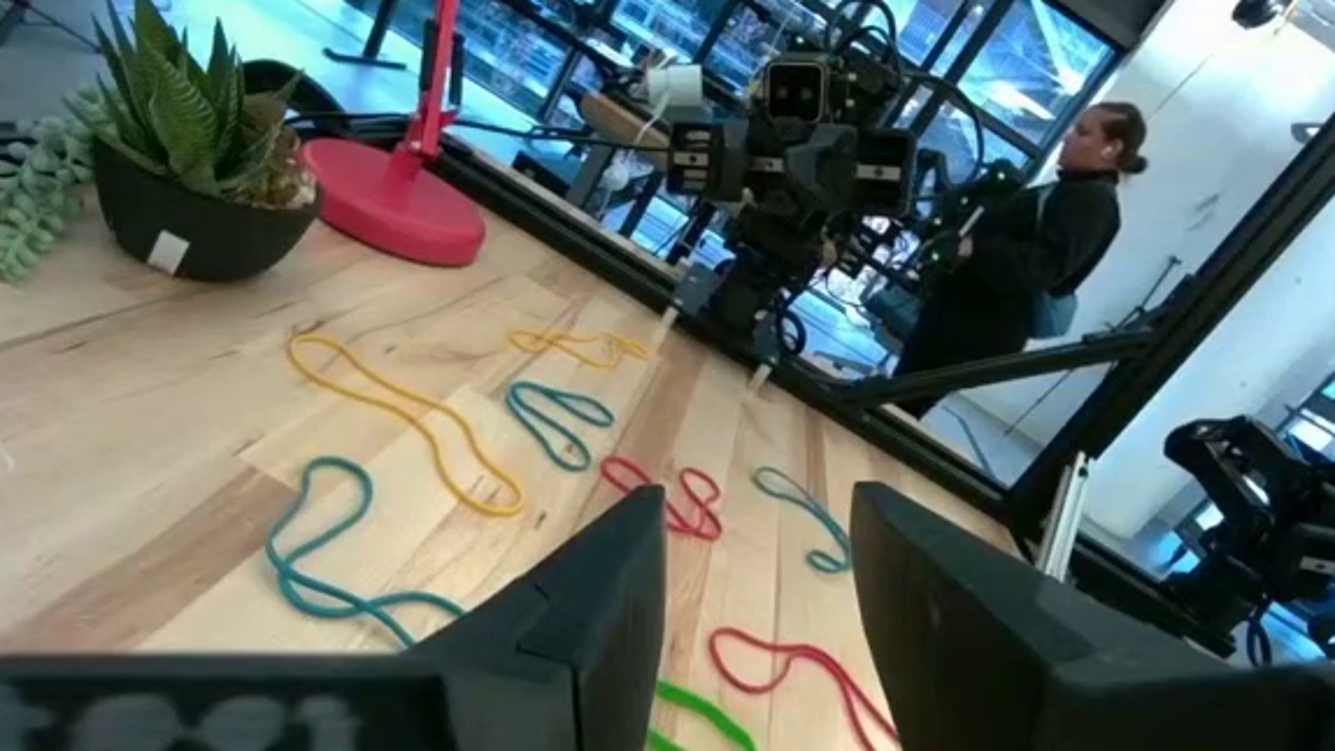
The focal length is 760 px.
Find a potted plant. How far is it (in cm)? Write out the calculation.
Pixel: (205, 184)
Edge pixels: (146, 260), (235, 52)
Size in the image = sqrt((235 - 146)^2 + (260 - 52)^2) = 226 px
Physical size ≈ 11.2 cm
Depth = focal length * physical size / size in the image = 760 * 11.2 / 226 = 37.7 cm
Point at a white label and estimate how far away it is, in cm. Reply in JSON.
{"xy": [168, 252], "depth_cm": 37.1}
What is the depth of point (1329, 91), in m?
3.747
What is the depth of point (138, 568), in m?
0.246
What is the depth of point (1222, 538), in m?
0.787
